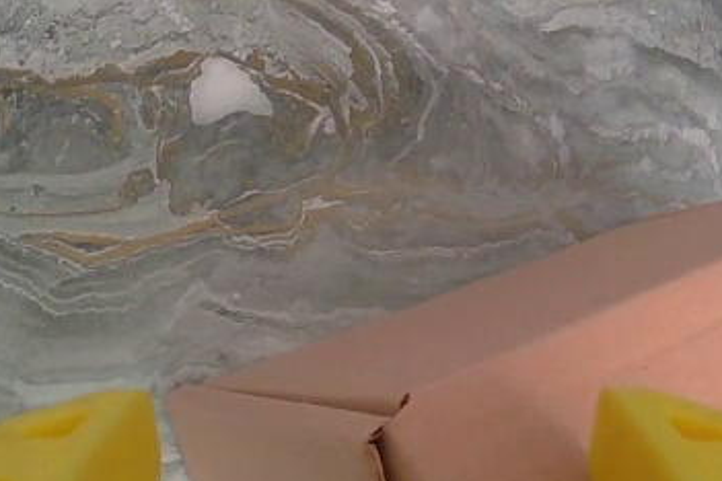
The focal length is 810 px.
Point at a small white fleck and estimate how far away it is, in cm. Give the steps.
Pixel: (229, 89)
Endpoints: (189, 94), (258, 83)
Apparent size = √((258 − 189)² + (94 − 83)²) = 70 px
Actual size ≈ 1.8 cm
Distance = focal length × actual size / apparent size = 810 × 1.8 / 70 = 20.8 cm
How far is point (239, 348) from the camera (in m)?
0.19
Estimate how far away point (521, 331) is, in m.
0.12
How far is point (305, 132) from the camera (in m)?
0.21
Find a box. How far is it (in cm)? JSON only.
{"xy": [620, 356], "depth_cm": 10.8}
